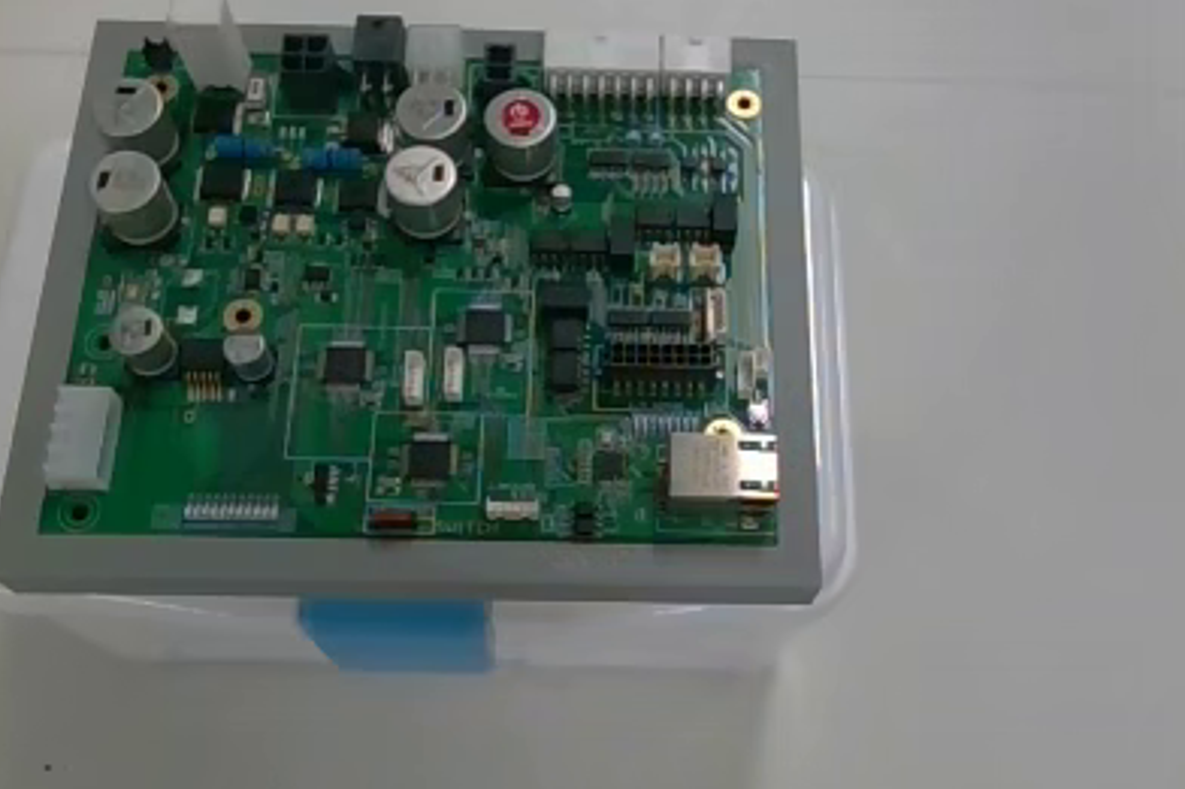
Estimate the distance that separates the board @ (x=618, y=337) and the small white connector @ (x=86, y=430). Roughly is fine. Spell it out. thirteen centimetres
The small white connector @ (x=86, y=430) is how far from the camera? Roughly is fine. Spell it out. twenty-seven centimetres
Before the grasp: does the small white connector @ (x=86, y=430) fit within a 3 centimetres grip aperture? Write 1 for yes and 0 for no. 1
